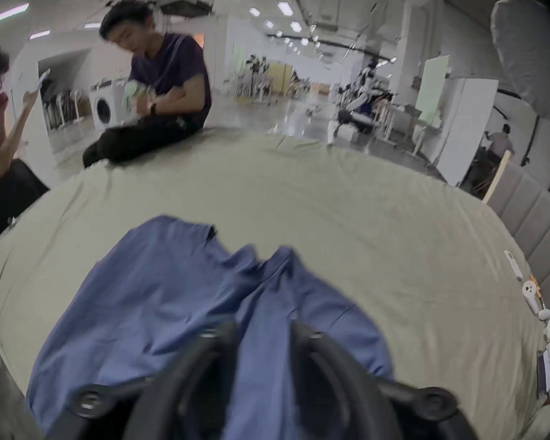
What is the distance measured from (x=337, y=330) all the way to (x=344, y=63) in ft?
23.073

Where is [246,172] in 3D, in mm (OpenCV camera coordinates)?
(-78, -130, 550)

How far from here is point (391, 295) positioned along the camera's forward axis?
293mm

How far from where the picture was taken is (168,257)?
0.288m

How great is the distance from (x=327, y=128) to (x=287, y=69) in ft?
12.332

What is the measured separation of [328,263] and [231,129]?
2.649ft

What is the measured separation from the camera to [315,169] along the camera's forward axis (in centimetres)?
63.0

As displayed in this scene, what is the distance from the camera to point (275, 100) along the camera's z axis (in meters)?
5.233

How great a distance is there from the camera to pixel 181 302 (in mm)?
237

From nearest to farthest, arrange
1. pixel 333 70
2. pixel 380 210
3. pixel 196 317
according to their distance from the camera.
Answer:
pixel 196 317 → pixel 380 210 → pixel 333 70

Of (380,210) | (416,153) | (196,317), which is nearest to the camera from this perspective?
(196,317)

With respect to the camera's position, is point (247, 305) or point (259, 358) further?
point (247, 305)

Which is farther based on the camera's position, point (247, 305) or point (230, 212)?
point (230, 212)

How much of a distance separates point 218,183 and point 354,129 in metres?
2.972

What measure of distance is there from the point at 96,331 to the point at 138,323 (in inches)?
2.71

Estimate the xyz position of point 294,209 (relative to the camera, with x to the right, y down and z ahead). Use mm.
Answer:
(43, -24, 440)

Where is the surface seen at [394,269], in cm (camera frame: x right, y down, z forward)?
(22.9, 9.0, 33.9)

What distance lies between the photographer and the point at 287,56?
514.6 centimetres

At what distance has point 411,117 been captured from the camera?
3.589 m

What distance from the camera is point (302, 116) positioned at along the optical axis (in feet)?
13.002

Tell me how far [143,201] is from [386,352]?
536 mm

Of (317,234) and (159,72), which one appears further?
(159,72)

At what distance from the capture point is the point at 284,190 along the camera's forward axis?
50.0cm
